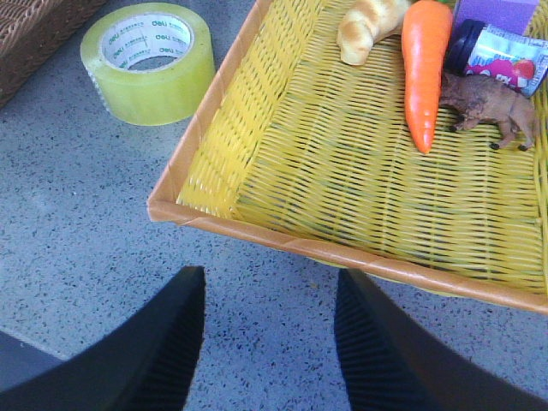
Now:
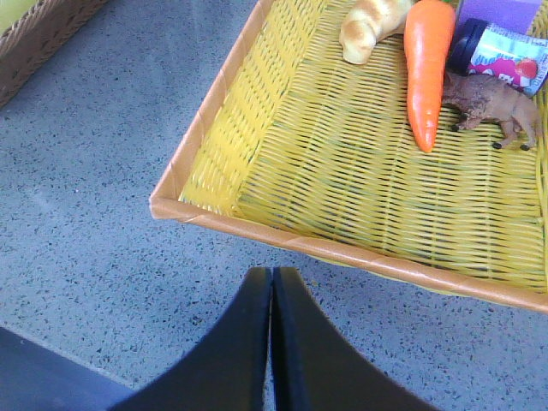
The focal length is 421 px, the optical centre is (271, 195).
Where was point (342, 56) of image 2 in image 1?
[339, 58]
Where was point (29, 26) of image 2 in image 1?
[26, 29]
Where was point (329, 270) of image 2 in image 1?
[327, 271]
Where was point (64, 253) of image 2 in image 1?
[62, 255]
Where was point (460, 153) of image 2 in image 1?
[458, 154]
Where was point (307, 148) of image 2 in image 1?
[305, 149]
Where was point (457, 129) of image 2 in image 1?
[455, 130]
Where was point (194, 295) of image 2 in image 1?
hidden
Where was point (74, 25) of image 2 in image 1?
[71, 27]
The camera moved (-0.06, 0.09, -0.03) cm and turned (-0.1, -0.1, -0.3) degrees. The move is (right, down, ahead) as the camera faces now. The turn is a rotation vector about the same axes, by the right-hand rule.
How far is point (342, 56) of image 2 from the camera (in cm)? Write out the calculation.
In image 1: (339, 58)
Lens distortion: small
With the camera's turn undone = (339, 58) rotated by (0.1, 0.1, 0.3) degrees = (341, 58)
Disparity in y = 58 − 56 = 2 px, too small to triangulate
Depth by eye ≈ 40.3 cm
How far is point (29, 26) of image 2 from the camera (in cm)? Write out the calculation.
In image 1: (26, 29)
Lens distortion: small
With the camera's turn undone = (26, 29) rotated by (0.1, 0.1, 0.3) degrees = (28, 27)
Disparity in x = 28 − 29 = -1 px, too small to triangulate
Depth by eye ≈ 38.0 cm
